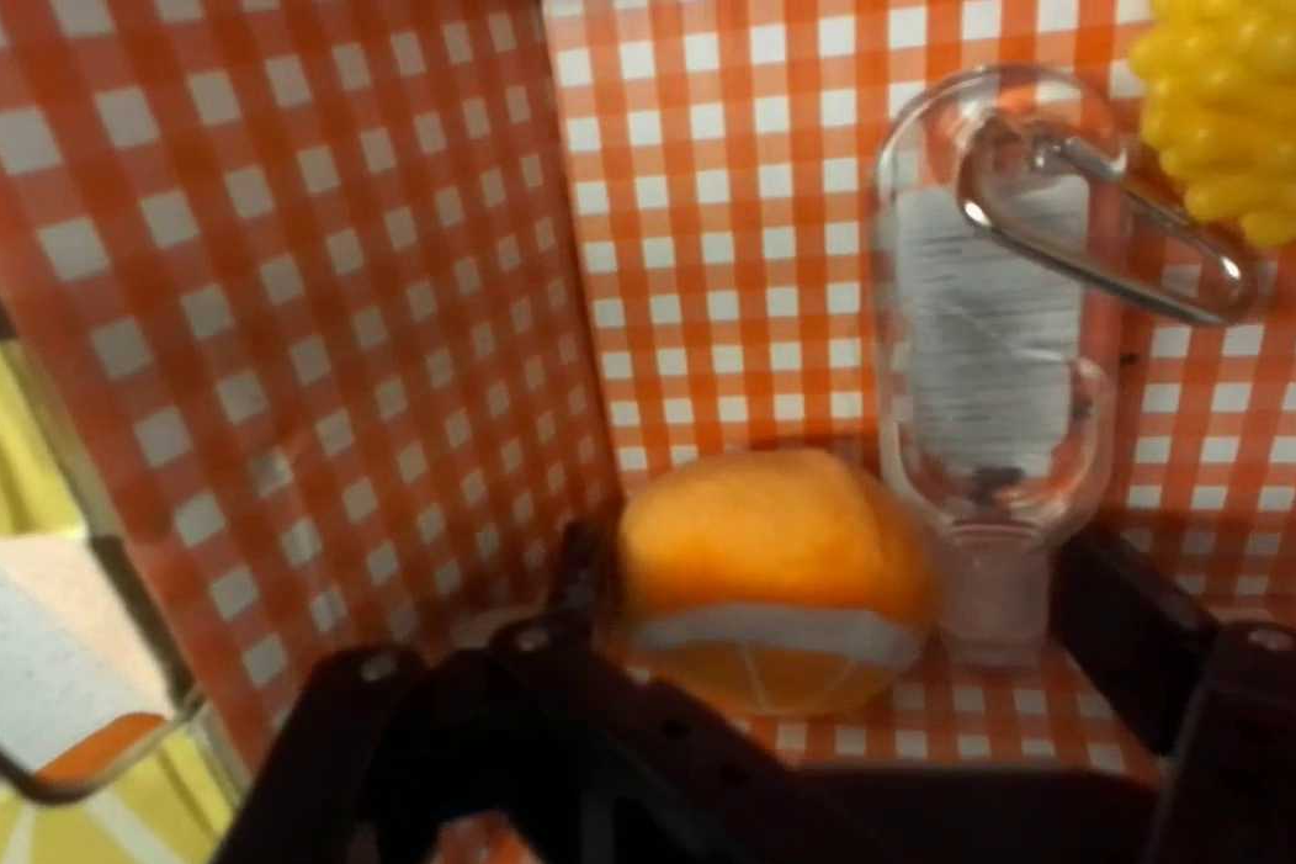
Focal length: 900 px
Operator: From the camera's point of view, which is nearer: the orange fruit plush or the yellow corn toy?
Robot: yellow corn toy
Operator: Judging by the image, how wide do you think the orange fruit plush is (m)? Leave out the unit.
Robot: 0.055
